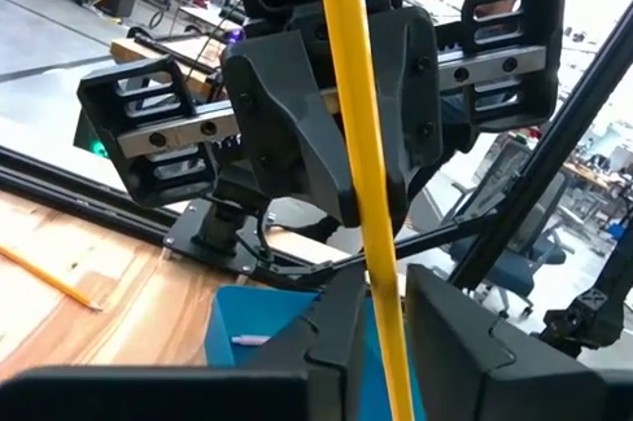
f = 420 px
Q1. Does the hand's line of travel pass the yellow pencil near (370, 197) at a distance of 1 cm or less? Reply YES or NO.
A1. NO

